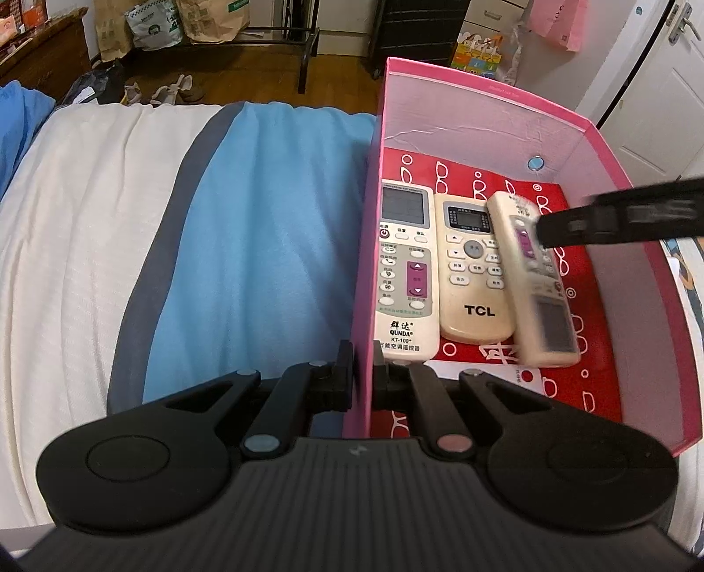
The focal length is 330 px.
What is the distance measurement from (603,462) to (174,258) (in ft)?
0.853

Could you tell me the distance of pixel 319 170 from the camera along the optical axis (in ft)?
0.920

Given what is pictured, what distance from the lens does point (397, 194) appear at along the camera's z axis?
0.253 metres

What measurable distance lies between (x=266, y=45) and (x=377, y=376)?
1.660m

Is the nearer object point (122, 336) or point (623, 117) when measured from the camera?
point (122, 336)

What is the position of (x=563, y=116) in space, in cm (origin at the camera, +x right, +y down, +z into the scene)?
(18.2, -14.8, 22.9)

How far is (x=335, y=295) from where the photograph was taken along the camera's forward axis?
0.226m

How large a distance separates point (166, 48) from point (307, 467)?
141.9 centimetres

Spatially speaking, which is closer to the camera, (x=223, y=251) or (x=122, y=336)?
(x=122, y=336)

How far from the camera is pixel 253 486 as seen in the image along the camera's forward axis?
0.049 m

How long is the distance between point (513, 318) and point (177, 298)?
23.1 centimetres

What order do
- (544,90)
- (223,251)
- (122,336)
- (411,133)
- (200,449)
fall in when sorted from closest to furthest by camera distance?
(200,449) < (122,336) < (223,251) < (411,133) < (544,90)

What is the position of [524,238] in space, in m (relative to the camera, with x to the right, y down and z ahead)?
(0.124, -0.033, 0.228)

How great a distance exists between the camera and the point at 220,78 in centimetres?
104.1

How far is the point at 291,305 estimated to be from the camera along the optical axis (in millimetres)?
217

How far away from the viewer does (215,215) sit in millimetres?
241

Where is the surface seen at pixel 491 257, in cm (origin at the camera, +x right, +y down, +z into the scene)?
(9.7, -1.8, 23.4)

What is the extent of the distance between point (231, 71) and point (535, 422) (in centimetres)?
146.2

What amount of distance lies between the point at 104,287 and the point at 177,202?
0.093 meters

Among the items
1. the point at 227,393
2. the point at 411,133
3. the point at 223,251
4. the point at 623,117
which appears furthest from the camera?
the point at 623,117

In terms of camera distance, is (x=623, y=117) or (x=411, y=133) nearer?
(x=411, y=133)

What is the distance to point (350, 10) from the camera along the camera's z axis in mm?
1066

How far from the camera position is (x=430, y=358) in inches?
7.86
